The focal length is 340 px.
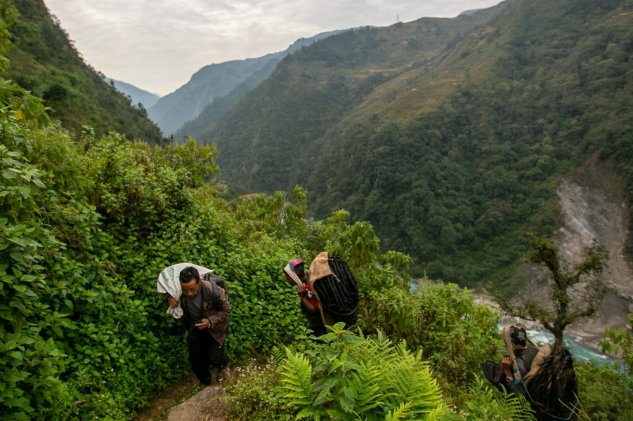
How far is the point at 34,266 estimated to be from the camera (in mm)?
2484

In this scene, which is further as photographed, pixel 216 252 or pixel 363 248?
pixel 363 248

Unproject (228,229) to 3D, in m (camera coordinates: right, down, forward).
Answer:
(-1.43, 0.29, 5.56)

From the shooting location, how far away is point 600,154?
58608mm

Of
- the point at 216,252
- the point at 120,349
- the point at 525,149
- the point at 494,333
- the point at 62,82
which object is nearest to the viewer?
the point at 120,349

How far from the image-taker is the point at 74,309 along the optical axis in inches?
135

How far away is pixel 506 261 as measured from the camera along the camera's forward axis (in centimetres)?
5512

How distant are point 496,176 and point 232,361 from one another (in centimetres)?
7552

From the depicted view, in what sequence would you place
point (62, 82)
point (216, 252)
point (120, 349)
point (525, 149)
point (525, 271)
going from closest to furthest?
point (120, 349), point (216, 252), point (62, 82), point (525, 271), point (525, 149)

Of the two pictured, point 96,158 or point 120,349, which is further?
point 96,158

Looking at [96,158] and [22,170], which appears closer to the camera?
[22,170]

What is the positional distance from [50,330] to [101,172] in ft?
7.97

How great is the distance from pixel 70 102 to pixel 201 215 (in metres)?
34.7

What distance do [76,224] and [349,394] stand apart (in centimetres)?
345

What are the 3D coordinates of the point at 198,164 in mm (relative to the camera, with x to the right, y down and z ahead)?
(-2311, -922, 6570)

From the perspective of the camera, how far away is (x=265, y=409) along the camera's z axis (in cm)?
304

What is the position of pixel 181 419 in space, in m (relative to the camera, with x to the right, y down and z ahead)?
(-1.36, 2.08, 3.56)

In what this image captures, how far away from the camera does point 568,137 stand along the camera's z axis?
68.4 meters

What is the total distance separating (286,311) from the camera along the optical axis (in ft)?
16.0

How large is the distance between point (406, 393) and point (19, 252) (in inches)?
112

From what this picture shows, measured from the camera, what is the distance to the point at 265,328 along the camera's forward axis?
467 cm

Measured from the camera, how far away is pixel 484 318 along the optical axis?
6.24 metres

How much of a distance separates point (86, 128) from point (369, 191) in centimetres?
7115
